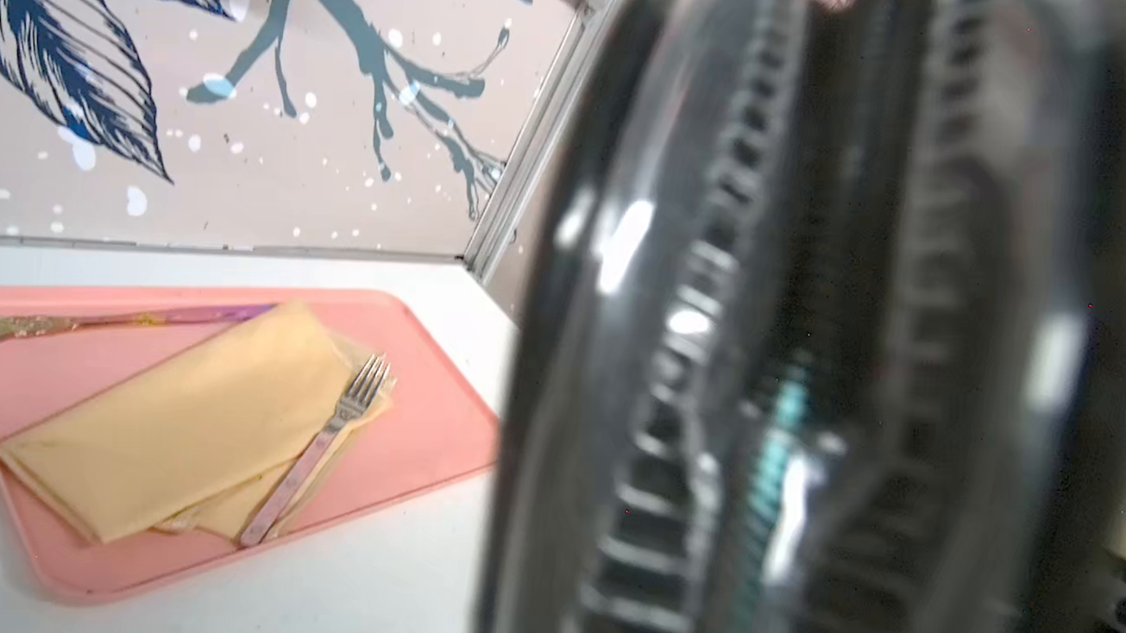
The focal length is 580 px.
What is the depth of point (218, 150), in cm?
59.4
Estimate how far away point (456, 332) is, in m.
0.754
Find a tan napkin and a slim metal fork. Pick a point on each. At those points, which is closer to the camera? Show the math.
Tan napkin: at (185, 435), depth ~ 42.9 cm
Slim metal fork: at (363, 389), depth ~ 56.1 cm
Depths: 42.9 < 56.1
Closer: tan napkin
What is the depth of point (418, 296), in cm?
76.7
